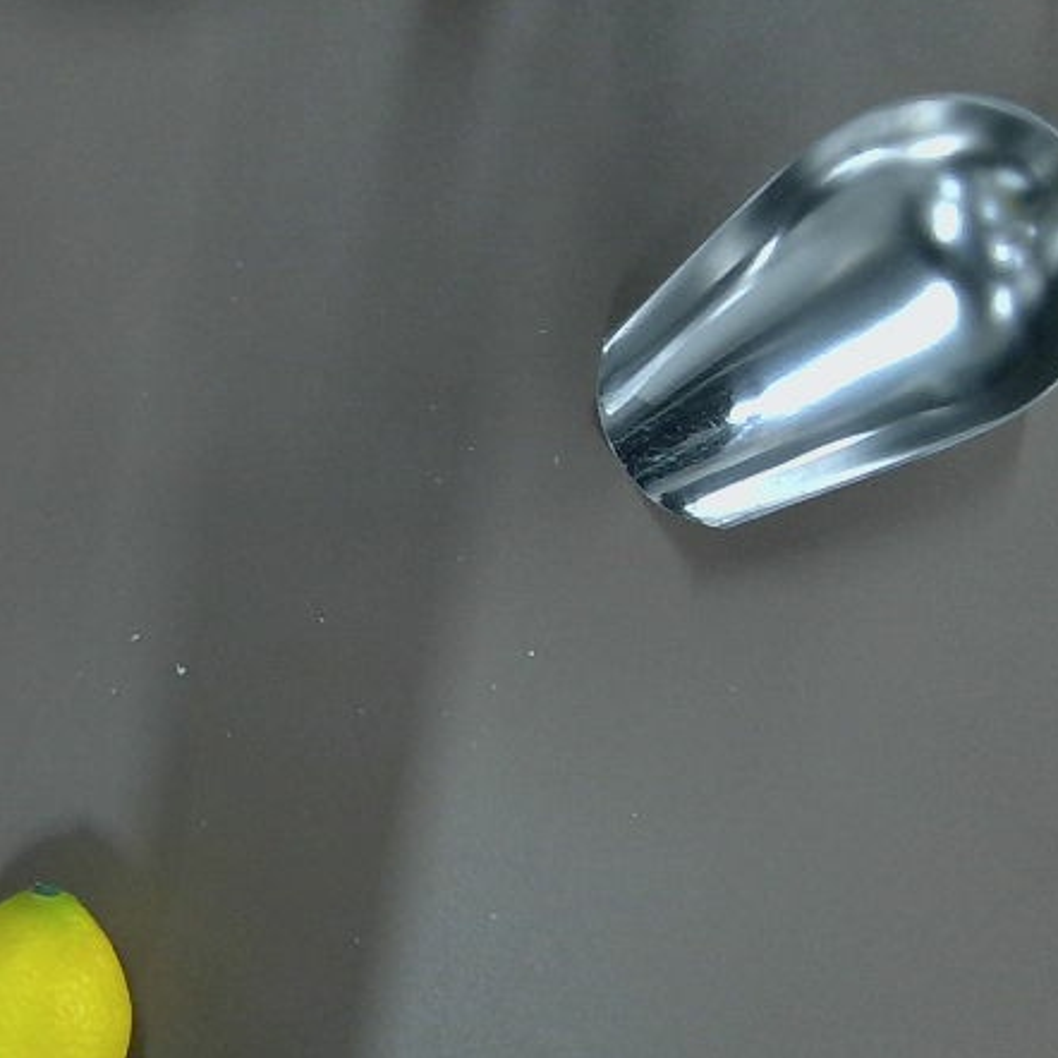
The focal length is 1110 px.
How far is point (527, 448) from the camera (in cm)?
36.4
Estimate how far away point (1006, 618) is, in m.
0.35
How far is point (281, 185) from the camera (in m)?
0.37
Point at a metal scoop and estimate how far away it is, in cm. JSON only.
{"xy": [910, 283], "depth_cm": 32.7}
